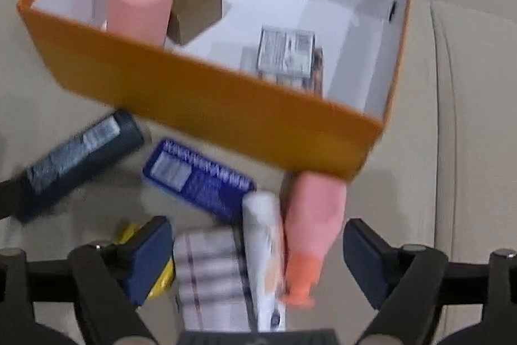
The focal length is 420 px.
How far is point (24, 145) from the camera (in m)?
0.36
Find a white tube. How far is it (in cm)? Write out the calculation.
Pixel: (264, 233)
Edges: (247, 262), (283, 261)
Size in pixels = √((283 - 247)² + (262 - 261)²) = 36 px
Actual size ≈ 2.6 cm
Distance = focal length · actual size / size in pixels = 420 · 2.6 / 36 = 30.3 cm
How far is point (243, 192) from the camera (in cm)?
33.4
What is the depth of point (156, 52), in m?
0.27
